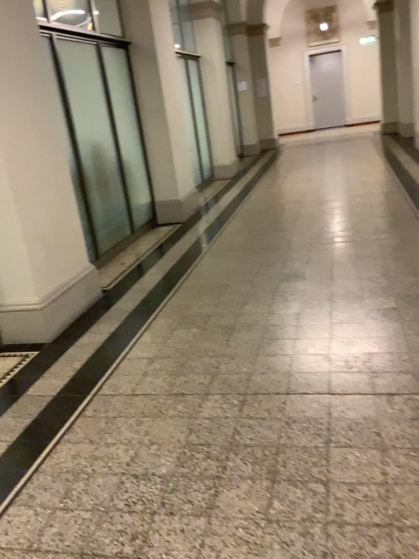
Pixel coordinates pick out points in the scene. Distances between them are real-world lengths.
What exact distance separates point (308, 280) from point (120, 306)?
1.44 m

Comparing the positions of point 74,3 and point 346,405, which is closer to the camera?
point 346,405

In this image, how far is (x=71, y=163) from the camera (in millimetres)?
4055

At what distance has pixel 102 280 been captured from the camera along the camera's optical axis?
4739mm

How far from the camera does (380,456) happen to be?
2.12m

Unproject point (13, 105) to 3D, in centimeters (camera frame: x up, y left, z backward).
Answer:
(111, 125, -339)

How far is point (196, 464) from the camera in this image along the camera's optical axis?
2.22 m

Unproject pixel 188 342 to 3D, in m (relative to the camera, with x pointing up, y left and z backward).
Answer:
(-0.38, 0.13, -3.36)

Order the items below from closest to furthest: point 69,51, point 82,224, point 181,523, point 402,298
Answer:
1. point 181,523
2. point 402,298
3. point 82,224
4. point 69,51

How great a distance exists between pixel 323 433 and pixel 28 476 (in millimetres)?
1247

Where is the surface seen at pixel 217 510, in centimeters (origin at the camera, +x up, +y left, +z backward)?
(-82, -3, -196)

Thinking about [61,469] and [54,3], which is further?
[54,3]

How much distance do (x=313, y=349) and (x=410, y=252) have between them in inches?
70.5

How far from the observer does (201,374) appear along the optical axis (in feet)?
9.63

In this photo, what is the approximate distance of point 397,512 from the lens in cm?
184

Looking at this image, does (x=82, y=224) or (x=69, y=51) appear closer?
(x=82, y=224)

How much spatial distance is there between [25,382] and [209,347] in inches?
42.5

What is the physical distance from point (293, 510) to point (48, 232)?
2.58 m

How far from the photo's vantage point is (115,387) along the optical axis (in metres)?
2.93

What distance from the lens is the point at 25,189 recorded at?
3497mm

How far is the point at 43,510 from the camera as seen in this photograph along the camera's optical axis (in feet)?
6.85

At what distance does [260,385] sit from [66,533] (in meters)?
1.16

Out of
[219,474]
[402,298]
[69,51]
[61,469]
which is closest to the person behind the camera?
[219,474]
